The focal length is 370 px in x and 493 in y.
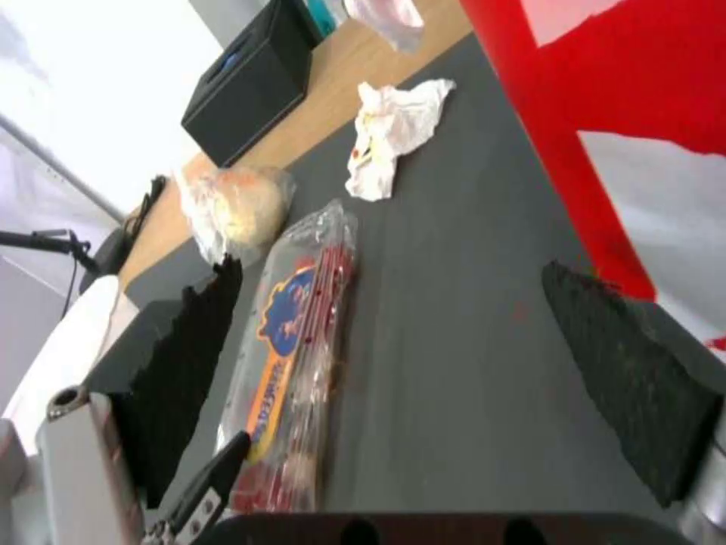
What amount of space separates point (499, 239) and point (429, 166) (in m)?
0.105

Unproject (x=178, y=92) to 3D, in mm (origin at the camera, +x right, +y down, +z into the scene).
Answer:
(-397, -286, 772)

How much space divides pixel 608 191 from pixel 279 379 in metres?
0.232

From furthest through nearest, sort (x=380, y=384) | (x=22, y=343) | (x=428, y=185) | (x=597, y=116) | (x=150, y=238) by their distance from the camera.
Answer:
(x=22, y=343) → (x=150, y=238) → (x=428, y=185) → (x=380, y=384) → (x=597, y=116)

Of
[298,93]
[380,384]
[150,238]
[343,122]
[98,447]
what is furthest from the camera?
[150,238]

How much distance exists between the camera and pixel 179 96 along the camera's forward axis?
777 millimetres

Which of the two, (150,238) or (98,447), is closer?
(98,447)

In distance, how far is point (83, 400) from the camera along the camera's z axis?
7.0cm

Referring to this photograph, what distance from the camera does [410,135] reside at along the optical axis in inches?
14.42

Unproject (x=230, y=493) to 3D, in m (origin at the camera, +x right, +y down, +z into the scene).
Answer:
(-0.091, 0.111, 0.244)

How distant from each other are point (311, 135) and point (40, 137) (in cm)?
78.6

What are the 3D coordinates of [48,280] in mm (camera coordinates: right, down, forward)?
(-976, 18, 1113)

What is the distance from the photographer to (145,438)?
7.4 cm

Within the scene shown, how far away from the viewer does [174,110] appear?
79.9 cm

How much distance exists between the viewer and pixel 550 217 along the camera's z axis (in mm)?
250

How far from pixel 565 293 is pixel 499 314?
0.438ft

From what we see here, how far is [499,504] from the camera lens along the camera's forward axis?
0.637ft

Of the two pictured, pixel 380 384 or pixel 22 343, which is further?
pixel 22 343

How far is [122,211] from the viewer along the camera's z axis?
1.007m

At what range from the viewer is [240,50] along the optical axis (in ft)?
2.066

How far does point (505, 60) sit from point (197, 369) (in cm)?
11.9

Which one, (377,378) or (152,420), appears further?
(377,378)

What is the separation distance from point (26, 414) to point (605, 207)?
64.1 cm
